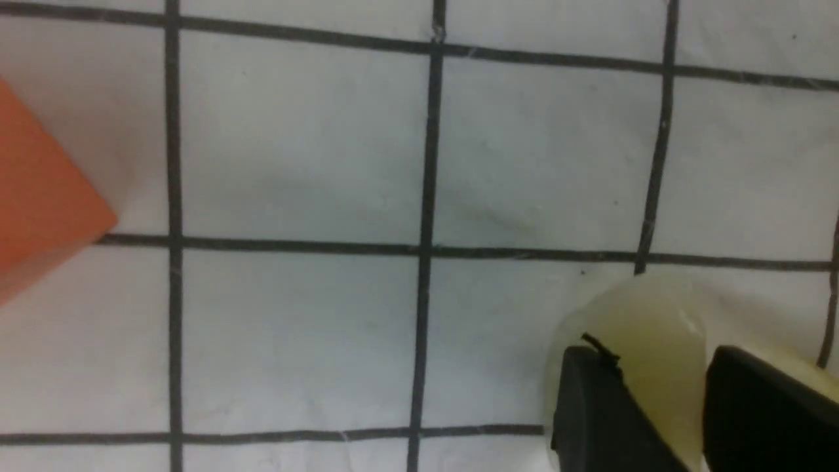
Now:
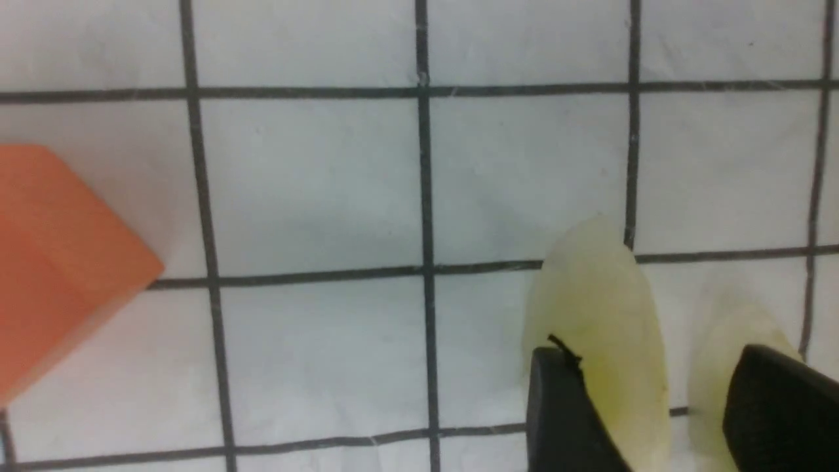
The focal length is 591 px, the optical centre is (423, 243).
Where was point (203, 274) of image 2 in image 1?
[164, 231]
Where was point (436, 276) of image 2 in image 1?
[433, 259]
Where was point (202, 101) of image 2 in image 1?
[182, 31]
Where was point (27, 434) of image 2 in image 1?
out of view
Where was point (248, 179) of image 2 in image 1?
[228, 127]
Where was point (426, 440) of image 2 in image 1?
[405, 440]
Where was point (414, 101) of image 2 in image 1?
[426, 58]
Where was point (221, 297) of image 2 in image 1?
[184, 260]
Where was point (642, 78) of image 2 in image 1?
[678, 61]
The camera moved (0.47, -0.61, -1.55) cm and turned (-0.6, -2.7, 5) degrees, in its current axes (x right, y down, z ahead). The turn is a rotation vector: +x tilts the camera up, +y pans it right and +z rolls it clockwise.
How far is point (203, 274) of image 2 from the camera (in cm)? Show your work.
Match in image 1: (164, 231)
Lens distortion: small
Without the rotation = (164, 231) rotated by (0.6, 2.7, -5) degrees = (196, 246)
Disparity in y = 246 - 274 = -28 px
Pixels from centre = 246 - 243 = 3 px
Depth = (focal length × move down - pixels from centre × move ahead) / disparity = (591 × (-0.61) - 3 × (-1.55)) / (-28) = (-360.51 - (-4.65)) / (-28) = -355.86 / (-28) = 12.7 cm
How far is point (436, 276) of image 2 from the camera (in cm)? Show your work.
Match in image 1: (433, 259)
Lens distortion: small
Without the rotation = (433, 259) rotated by (0.6, 2.7, -5) degrees = (462, 251)
Disparity in x = 462 - 436 = 26 px
Pixels from centre = 462 - 423 = 39 px
Depth = (focal length × move right - pixels from centre × move ahead) / disparity = (591 × 0.47 - 39 × (-1.55)) / 26 = (277.77 - (-60.45)) / 26 = 338.22 / 26 = 13.0 cm
